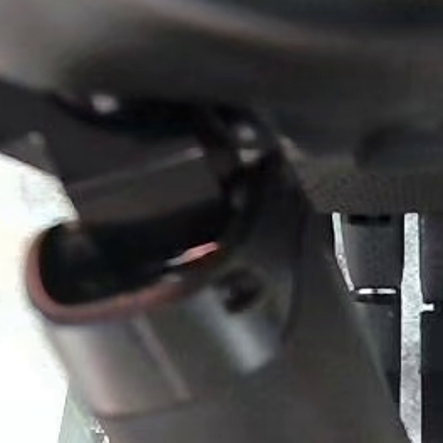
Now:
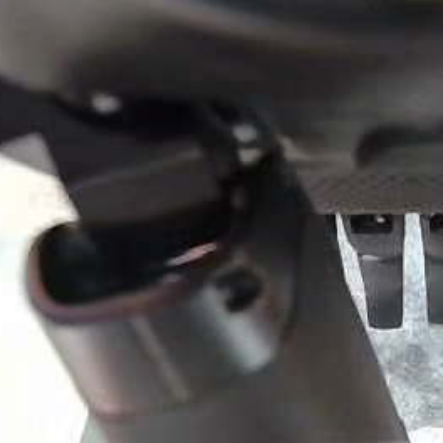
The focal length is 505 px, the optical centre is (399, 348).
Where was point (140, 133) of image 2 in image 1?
on the gripper
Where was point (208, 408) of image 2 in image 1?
on the gripper
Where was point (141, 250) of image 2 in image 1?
on the gripper
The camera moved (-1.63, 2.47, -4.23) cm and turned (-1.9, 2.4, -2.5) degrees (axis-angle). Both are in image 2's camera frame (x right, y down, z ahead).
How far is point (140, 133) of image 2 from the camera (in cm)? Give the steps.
Match in image 1: it moves with the camera, so can't triangulate
Depth by eye ≈ 5.5 cm
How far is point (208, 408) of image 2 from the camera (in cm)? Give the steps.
Match in image 1: it moves with the camera, so can't triangulate
Depth by eye ≈ 6.3 cm
